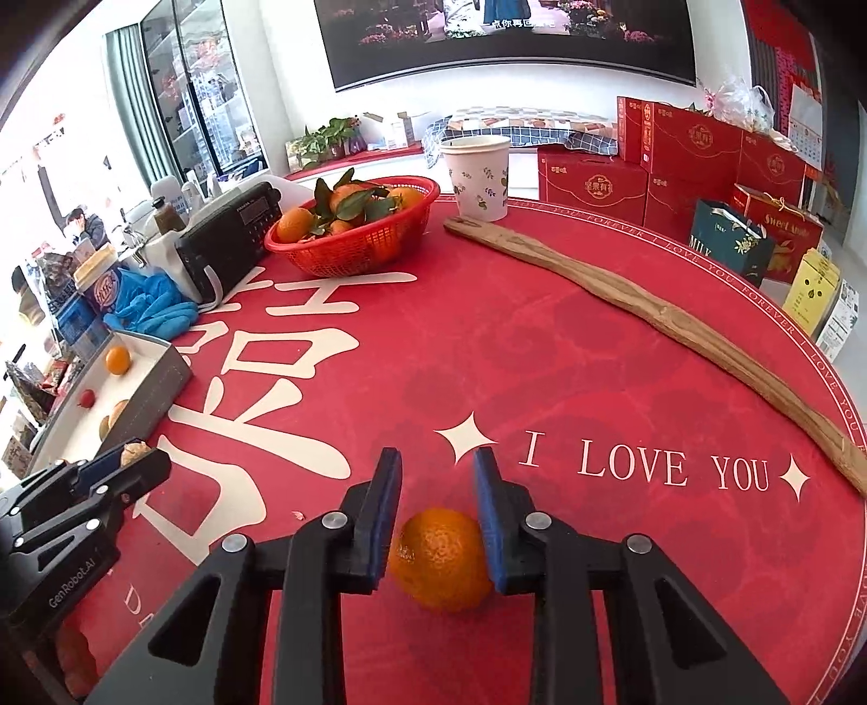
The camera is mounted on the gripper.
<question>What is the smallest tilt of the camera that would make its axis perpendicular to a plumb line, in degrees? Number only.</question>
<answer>43</answer>
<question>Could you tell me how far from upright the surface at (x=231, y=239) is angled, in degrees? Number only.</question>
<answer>0</answer>
